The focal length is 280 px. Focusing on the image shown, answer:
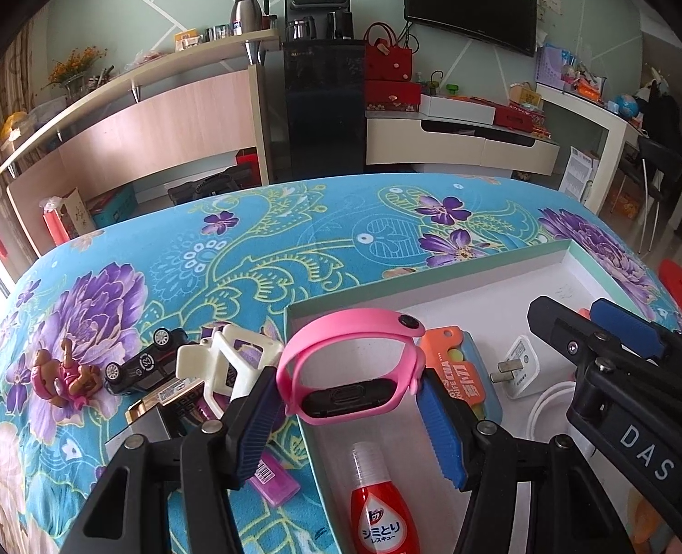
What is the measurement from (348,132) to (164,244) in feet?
3.389

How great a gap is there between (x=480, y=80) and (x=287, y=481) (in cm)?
200.7

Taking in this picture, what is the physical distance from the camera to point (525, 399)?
0.137 meters

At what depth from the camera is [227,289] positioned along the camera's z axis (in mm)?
217

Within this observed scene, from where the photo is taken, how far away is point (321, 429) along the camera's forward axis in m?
0.136

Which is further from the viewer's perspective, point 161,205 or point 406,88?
point 161,205

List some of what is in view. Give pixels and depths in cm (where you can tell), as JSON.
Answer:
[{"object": "pink band", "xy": [341, 322]}, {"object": "orange knife", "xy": [460, 378], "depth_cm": 13.3}, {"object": "worktop", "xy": [295, 232], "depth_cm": 26.5}, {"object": "red bottle", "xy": [385, 515], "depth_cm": 8.7}]

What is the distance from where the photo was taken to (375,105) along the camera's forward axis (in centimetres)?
119.2

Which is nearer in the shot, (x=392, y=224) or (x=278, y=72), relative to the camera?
(x=392, y=224)

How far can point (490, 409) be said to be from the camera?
12.0cm

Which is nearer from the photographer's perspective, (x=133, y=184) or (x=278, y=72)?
(x=278, y=72)

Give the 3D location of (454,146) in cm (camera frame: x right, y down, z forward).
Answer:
(55.7, -66.5, 121.6)

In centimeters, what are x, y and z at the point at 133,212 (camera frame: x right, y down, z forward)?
(-120.2, -39.8, 127.8)

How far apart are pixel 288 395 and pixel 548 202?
0.437m

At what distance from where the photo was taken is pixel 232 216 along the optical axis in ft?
0.954

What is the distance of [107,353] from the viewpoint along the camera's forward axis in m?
0.169

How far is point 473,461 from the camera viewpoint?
59 millimetres

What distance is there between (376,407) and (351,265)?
14.2 cm
